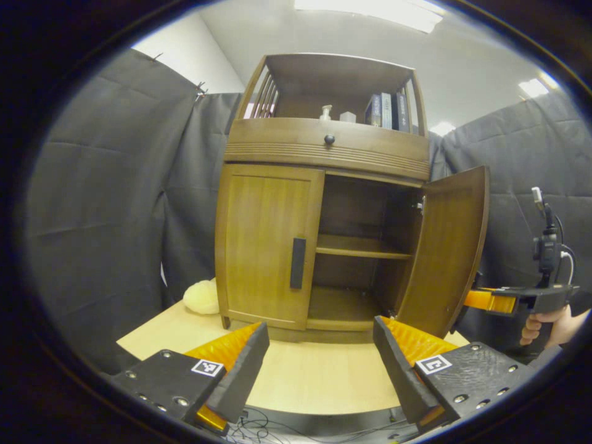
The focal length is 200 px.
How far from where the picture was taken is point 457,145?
38.21 inches

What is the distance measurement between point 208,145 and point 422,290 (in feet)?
4.500

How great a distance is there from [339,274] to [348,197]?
1.363 feet

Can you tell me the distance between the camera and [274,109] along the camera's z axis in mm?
848

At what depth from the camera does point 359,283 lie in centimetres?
88.6

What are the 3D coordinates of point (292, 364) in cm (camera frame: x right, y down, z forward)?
(-2.7, 48.3, 44.5)

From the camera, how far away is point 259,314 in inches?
22.09

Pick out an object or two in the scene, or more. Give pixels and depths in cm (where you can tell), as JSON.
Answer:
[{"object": "table", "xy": [318, 382]}, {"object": "wooden shoe cabinet", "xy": [324, 154], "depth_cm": 49.4}, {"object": "dark vertical handle", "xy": [297, 263], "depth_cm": 49.2}]

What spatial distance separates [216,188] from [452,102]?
2.072 metres

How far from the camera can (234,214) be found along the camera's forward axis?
53.0cm

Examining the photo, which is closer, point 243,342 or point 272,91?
point 243,342

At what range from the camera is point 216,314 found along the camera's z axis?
2.287 feet

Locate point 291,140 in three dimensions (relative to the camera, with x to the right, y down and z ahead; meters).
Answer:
(-0.016, -0.254, 0.498)

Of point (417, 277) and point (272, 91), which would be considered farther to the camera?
point (272, 91)

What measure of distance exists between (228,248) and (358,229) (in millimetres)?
575

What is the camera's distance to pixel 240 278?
0.552 metres

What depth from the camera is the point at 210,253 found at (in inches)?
44.98

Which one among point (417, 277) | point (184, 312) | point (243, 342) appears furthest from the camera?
point (184, 312)
